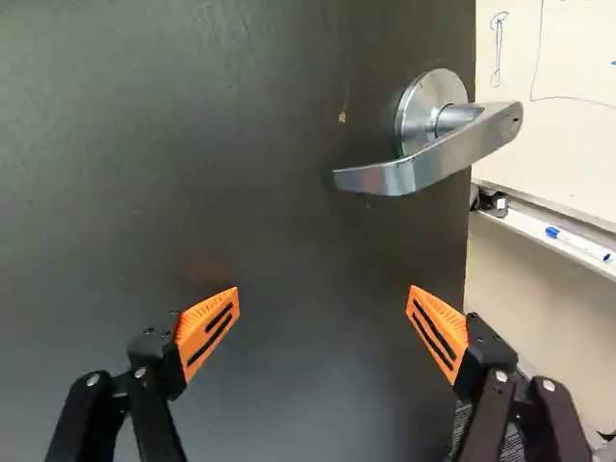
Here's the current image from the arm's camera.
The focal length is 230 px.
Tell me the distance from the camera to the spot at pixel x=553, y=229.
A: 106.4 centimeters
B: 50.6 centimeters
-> B: 50.6 centimeters
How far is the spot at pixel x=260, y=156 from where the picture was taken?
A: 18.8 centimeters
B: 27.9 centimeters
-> A: 18.8 centimeters
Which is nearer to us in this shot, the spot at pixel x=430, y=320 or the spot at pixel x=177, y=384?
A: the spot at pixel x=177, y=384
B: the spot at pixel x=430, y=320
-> A: the spot at pixel x=177, y=384
